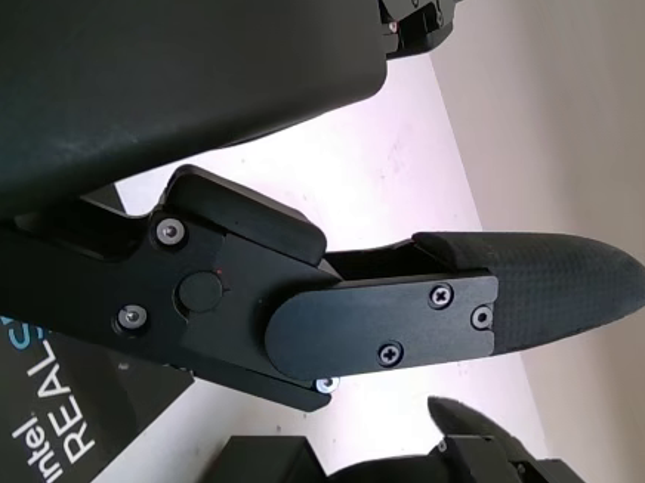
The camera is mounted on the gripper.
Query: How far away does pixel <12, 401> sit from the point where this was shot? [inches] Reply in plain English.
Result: The depth of pixel <12, 401> is 3.8 in.
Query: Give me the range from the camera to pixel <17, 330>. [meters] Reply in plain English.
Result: Relative to the camera, pixel <17, 330> sits at a depth of 0.100 m.
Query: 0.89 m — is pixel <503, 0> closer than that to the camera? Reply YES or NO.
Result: YES.
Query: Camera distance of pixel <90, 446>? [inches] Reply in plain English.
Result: The depth of pixel <90, 446> is 4.2 in.
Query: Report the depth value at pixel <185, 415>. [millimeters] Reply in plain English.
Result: The depth of pixel <185, 415> is 166 mm.
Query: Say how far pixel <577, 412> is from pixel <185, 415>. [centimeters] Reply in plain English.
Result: Taking depth into account, pixel <577, 412> and pixel <185, 415> are 49.3 cm apart.
